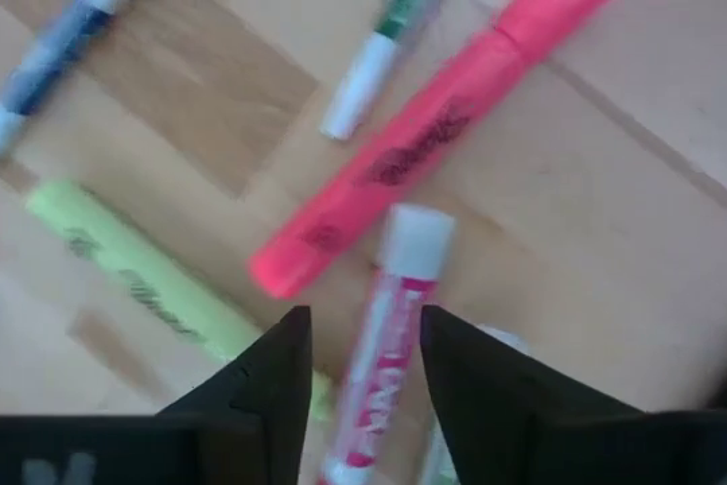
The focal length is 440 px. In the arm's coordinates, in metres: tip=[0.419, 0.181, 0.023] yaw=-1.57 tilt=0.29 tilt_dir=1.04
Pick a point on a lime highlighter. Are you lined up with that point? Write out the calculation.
Lime highlighter: pixel (142, 286)
Where the gripper would land: (375, 296)
Gap right in the image ≈ -0.075 m
Gap up in the image ≈ -0.002 m
Image right, in the arm's axes = (cos(yaw), sin(yaw)) = (cos(-1.57), sin(-1.57)) = (0.001, -1.000)
Image up, in the arm's axes = (-sin(yaw), cos(yaw)) = (1.000, 0.001)
Move = gap right × image right + gap up × image up = -0.075 × (0.001, -1.000) + (-0.002) × (1.000, 0.001) = (-0.002, 0.075) m
New position = tip + move = (0.419, 0.181) + (-0.002, 0.075) = (0.417, 0.256) m
Length of the move = √((-0.002)² + 0.075²) = 0.075 m
Lined up (within 0.02 m)? 0.075 ≥ 0.02, so no
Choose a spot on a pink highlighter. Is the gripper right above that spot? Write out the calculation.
Pink highlighter: pixel (416, 135)
Where the gripper would land: (375, 296)
Gap right in the image ≈ 0.009 m
Gap up in the image ≈ 0.045 m
Image right, in the arm's axes = (cos(yaw), sin(yaw)) = (cos(-1.57), sin(-1.57)) = (0.001, -1.000)
Image up, in the arm's axes = (-sin(yaw), cos(yaw)) = (1.000, 0.001)
Move = gap right × image right + gap up × image up = 0.009 × (0.001, -1.000) + 0.045 × (1.000, 0.001) = (0.045, -0.009) m
New position = tip + move = (0.419, 0.181) + (0.045, -0.009) = (0.464, 0.172) m
Length of the move = √(0.045² + (-0.009)²) = 0.046 m
Lined up (within 0.02 m)? 0.046 ≥ 0.02, so no
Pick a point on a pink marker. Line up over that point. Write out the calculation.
Pink marker: pixel (380, 371)
Where the gripper would land: (375, 296)
Gap right in the image ≈ 0.002 m
Gap up in the image ≈ -0.023 m
Image right, in the arm's axes = (cos(yaw), sin(yaw)) = (cos(-1.57), sin(-1.57)) = (0.001, -1.000)
Image up, in the arm's axes = (-sin(yaw), cos(yaw)) = (1.000, 0.001)
Move = gap right × image right + gap up × image up = 0.002 × (0.001, -1.000) + (-0.023) × (1.000, 0.001) = (-0.023, -0.002) m
New position = tip + move = (0.419, 0.181) + (-0.023, -0.002) = (0.396, 0.179) m
Length of the move = √((-0.023)² + (-0.002)²) = 0.023 m
Lined up to begin with (within 0.02 m)? 0.023 ≥ 0.02, so no
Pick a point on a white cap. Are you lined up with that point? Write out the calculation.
White cap: pixel (416, 243)
Where the gripper would land: (375, 296)
Gap right in the image ≈ 0.010 m
Gap up in the image ≈ 0.016 m
Image right, in the arm's axes = (cos(yaw), sin(yaw)) = (cos(-1.57), sin(-1.57)) = (0.001, -1.000)
Image up, in the arm's axes = (-sin(yaw), cos(yaw)) = (1.000, 0.001)
Move = gap right × image right + gap up × image up = 0.010 × (0.001, -1.000) + 0.016 × (1.000, 0.001) = (0.016, -0.010) m
New position = tip + move = (0.419, 0.181) + (0.016, -0.010) = (0.435, 0.171) m
Length of the move = √(0.016² + (-0.010)²) = 0.019 m
Lined up (within 0.02 m)? 0.019 < 0.02, so yes
